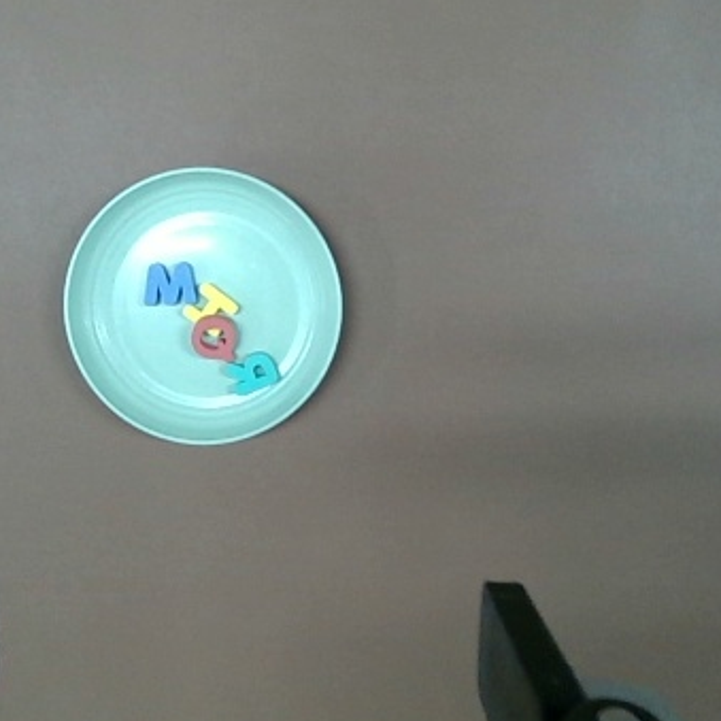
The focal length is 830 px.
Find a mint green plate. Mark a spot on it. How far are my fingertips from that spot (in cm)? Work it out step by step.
Where the fingertips would meet: at (240, 622), depth ≈ 16.4 cm
Mint green plate: at (245, 237), depth ≈ 60.6 cm
Forward = object depth - fingertip depth = 60.6 - 16.4 = 44.2 cm
Right of the fingertips ≈ -2.3 cm
Down from the fingertips ≈ -11.6 cm
Distance = sqrt(forward^2 + right^2 + down^2) = sqrt(44.2^2 + (-2.3)^2 + (-11.6)^2) = 45.8 cm
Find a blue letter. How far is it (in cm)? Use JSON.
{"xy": [169, 290], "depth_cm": 60.5}
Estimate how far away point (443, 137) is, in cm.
60.4
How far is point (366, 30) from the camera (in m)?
0.60
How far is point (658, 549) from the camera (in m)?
0.63
